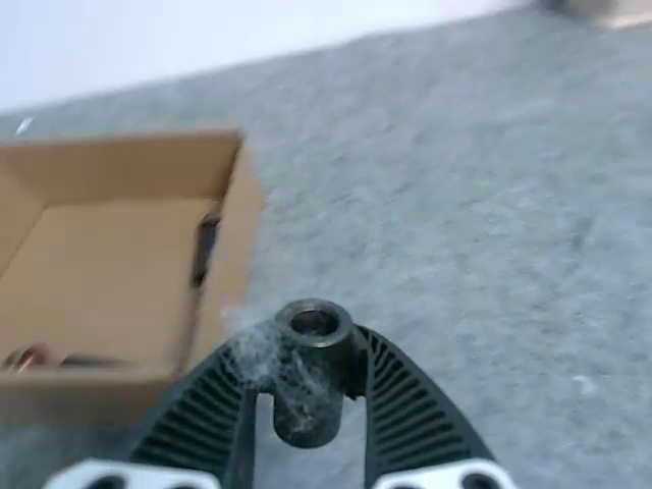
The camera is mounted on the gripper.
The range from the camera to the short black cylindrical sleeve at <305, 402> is 0.107 m.
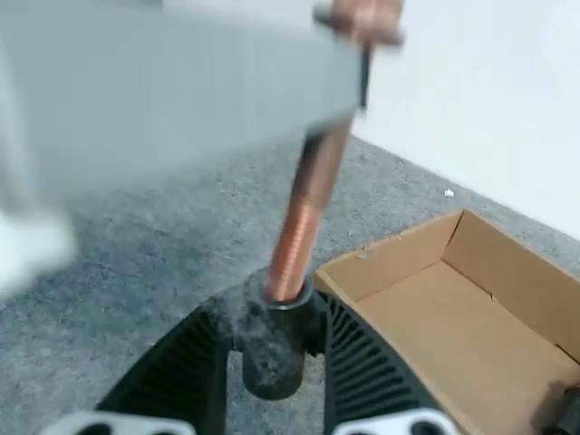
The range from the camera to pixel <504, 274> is 0.300 m.
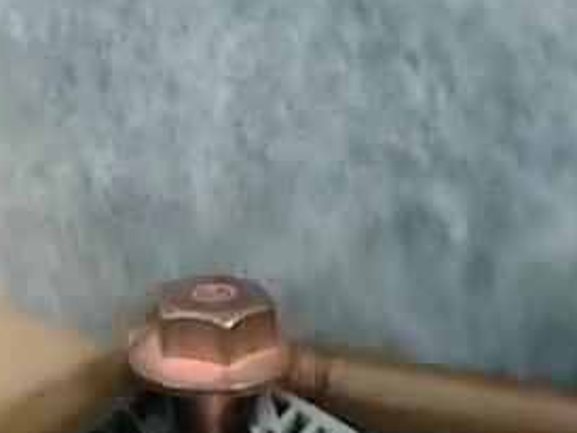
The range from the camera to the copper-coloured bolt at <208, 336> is 0.115 m.
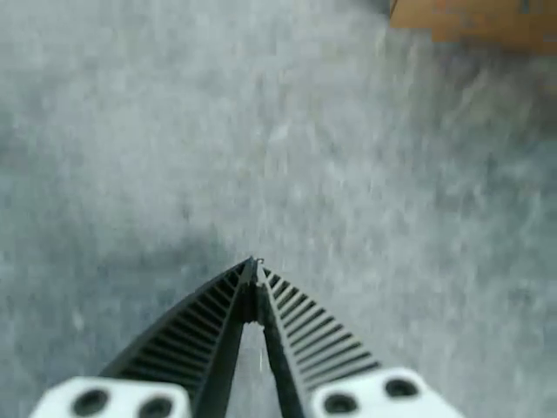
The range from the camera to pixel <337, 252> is 0.149 m.
